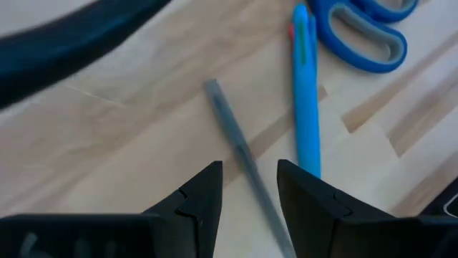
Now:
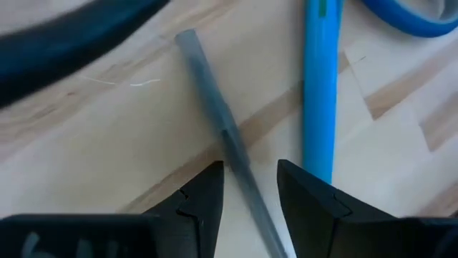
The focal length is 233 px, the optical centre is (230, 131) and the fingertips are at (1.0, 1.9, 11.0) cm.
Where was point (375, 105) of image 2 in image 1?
[350, 122]
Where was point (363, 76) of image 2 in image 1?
[338, 102]
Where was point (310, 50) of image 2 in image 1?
[298, 86]
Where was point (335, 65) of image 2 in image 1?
[316, 96]
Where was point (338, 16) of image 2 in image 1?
[315, 62]
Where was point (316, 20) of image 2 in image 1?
[300, 66]
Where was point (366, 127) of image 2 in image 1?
[345, 139]
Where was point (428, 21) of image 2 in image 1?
[378, 63]
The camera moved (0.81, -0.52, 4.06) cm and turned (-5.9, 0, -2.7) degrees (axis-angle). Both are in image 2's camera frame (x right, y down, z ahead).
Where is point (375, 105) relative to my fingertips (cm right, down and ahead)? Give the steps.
In image 1: (350, 122)
Lens distortion: small
Corrected for the turn = (350, 122) rotated by (5.9, 0, 2.7) degrees = (352, 104)
Shift in x = 352 - 375 = -23 px
Pixels from centre = 352 - 230 = 122 px
Depth = (focal length · move right - pixels from centre · move ahead) / shift = (233 · 0.81 - 122 · 4.06) / (-23) = (188.73 - 495.32) / (-23) = -306.59 / (-23) = 13.3 cm
Right of the camera = (x - centre x) · depth / focal length = (375 - 230) · 13.3 / 233 = 8.3 cm
Down from the camera = (y - centre y) · depth / focal length = (105 - 131) · 13.3 / 233 = -1.5 cm
From the fingertips = (right, down, depth) - fingertips = (8.3, -1.5, 13.3) - (1.0, 1.9, 11.0) = (7.3, -3.4, 2.3) cm
Between the fingers? no
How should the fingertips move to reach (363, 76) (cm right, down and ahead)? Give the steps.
In image 1: (338, 102)
Lens distortion: small
Corrected for the turn = (338, 102) rotated by (5.9, 0, 2.7) degrees = (342, 82)
Shift in x = 342 - 363 = -21 px
Pixels from centre = 342 - 230 = 112 px
Depth = (focal length · move right - pixels from centre · move ahead) / shift = (233 · 0.81 - 112 · 4.06) / (-21) = (188.73 - 454.72) / (-21) = -265.99 / (-21) = 12.7 cm
Right of the camera = (x - centre x) · depth / focal length = (363 - 230) · 12.7 / 233 = 7.2 cm
Down from the camera = (y - centre y) · depth / focal length = (76 - 131) · 12.7 / 233 = -3.0 cm
From the fingertips = (right, down, depth) - fingertips = (7.2, -3.0, 12.7) - (1.0, 1.9, 11.0) = (6.2, -4.9, 1.7) cm
Between the fingers? no
